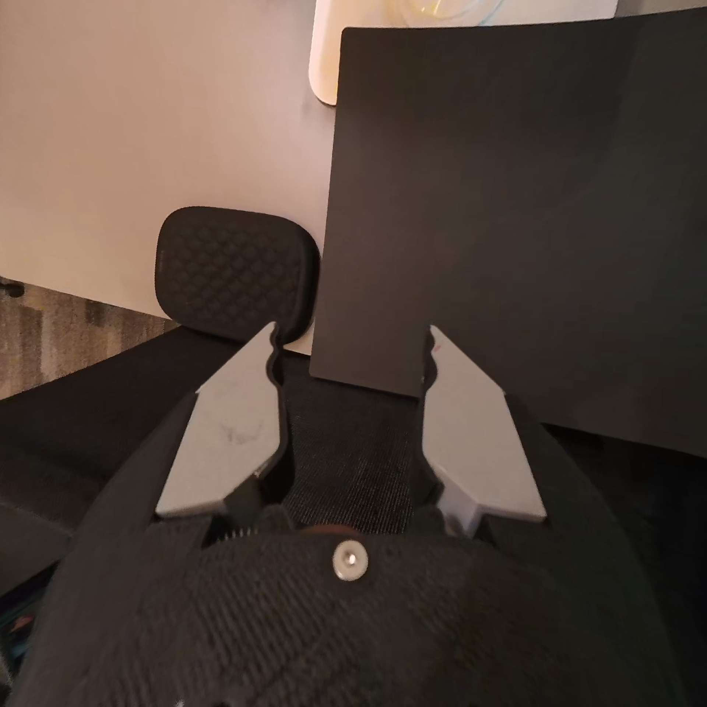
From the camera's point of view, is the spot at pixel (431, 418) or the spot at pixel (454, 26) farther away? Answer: the spot at pixel (454, 26)
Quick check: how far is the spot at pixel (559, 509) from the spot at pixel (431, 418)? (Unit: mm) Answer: 33 mm
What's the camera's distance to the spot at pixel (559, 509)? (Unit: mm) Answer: 61 mm
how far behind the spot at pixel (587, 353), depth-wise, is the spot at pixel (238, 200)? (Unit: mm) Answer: 84 mm
